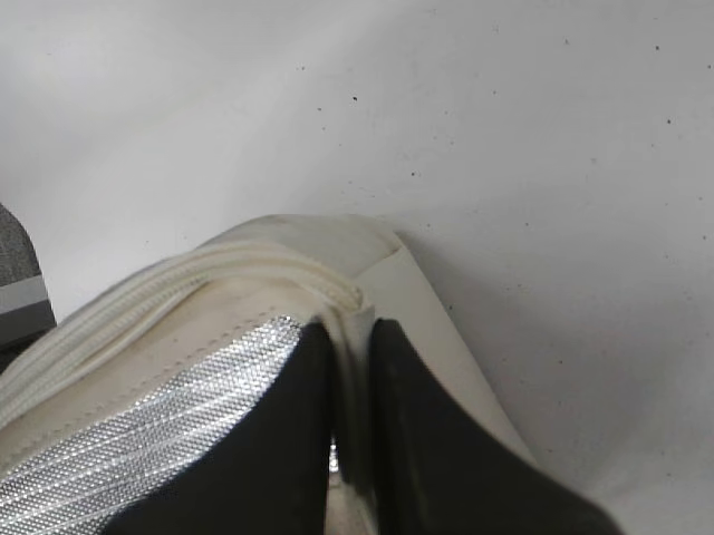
- sensor-to-spot at pixel [586, 105] distance (m): 0.225
- the spot at pixel [483, 48] depth from viewpoint (m): 0.237
- the spot at pixel [539, 35] distance to camera (m): 0.230
- the spot at pixel [209, 114] camera distance (m): 0.279
- camera depth of the spot at pixel [543, 283] (m): 0.231
- distance from camera to the spot at pixel [311, 113] (m): 0.262
